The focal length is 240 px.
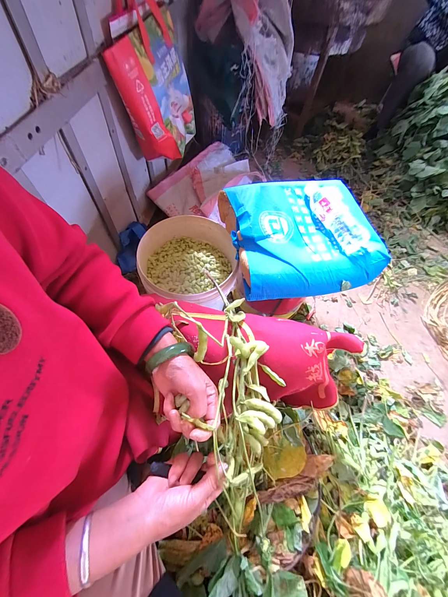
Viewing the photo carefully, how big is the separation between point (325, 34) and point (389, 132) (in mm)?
547

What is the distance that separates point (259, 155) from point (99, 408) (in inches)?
54.84

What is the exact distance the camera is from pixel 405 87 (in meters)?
1.164

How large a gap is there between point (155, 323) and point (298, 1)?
4.075 feet

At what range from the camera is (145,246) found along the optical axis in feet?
2.124

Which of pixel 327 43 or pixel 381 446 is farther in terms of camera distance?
pixel 327 43

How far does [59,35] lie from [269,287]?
613 millimetres

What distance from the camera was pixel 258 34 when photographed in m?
0.827

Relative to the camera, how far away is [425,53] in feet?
3.400

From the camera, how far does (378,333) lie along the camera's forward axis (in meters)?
0.889

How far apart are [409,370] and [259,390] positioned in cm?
78.3

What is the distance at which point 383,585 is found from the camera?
0.391m

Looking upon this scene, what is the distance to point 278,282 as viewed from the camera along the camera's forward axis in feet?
1.747

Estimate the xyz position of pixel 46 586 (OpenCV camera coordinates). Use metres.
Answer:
(-0.166, 0.270, 0.223)

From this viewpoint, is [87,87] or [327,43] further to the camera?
[327,43]

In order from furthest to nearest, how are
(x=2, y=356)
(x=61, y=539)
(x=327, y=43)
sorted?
1. (x=327, y=43)
2. (x=61, y=539)
3. (x=2, y=356)

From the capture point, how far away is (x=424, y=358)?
0.852m

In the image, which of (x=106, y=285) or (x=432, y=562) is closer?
(x=106, y=285)

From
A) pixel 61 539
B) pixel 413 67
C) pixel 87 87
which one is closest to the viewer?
pixel 61 539

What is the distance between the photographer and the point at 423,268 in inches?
40.01

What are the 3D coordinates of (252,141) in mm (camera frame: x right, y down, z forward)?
(152, -839, 1270)

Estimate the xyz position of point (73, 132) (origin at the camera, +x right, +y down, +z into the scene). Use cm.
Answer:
(-33.2, -36.4, 52.4)

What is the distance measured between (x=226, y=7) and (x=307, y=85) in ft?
1.968
